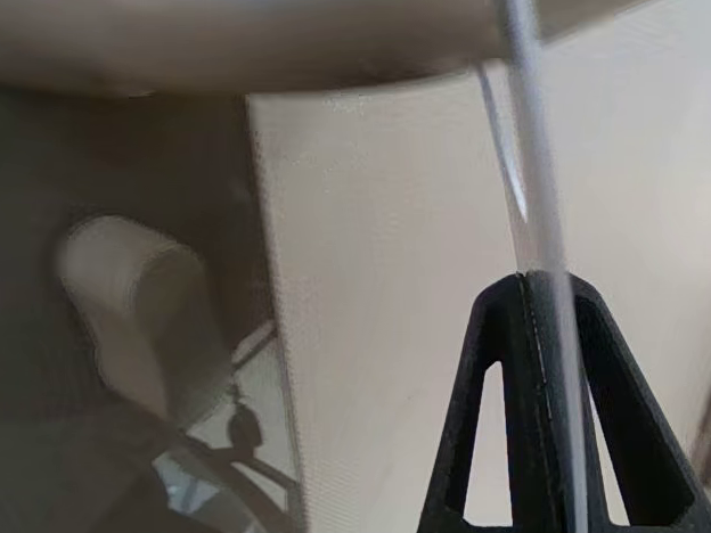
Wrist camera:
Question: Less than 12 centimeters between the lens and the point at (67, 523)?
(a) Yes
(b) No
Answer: b

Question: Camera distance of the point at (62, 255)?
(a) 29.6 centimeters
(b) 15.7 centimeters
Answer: b

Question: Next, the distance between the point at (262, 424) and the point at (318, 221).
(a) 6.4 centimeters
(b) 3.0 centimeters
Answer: a

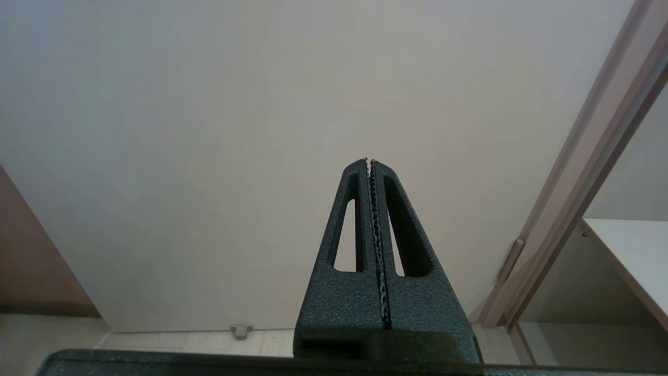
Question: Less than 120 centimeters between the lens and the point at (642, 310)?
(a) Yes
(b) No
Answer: a

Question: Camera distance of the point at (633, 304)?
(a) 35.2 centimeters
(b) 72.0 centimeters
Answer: b

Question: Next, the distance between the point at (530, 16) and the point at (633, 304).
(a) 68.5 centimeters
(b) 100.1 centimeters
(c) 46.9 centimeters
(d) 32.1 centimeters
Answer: a

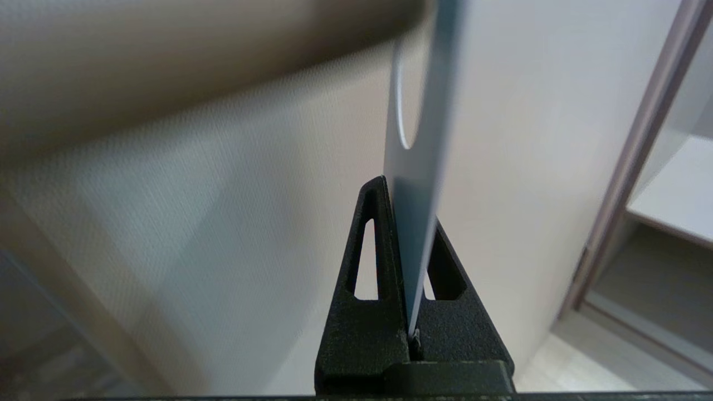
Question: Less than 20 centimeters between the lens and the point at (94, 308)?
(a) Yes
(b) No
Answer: a

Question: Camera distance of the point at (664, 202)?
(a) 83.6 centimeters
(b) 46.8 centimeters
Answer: a

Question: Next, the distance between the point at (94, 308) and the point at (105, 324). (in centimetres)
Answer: 0.9 centimeters.

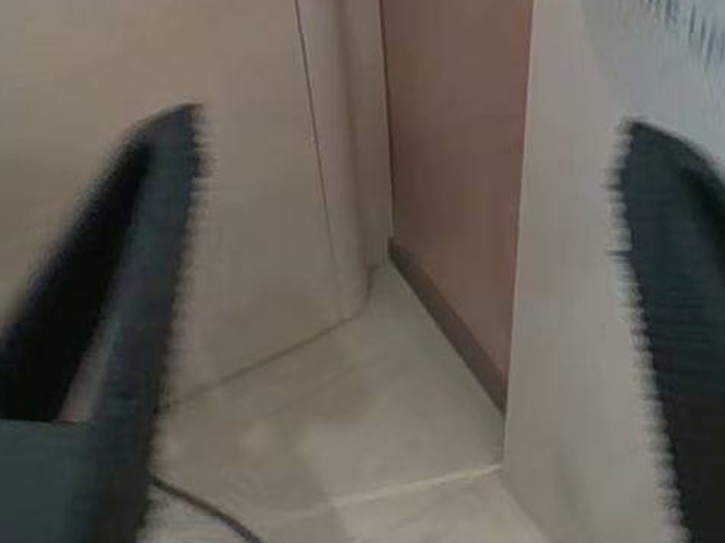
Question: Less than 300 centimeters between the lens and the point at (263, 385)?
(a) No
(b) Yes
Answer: b

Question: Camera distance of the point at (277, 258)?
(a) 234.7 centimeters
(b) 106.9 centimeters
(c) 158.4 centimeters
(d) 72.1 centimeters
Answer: b

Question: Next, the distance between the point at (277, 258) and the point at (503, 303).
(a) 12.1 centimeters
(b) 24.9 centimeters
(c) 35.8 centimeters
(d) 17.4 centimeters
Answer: b

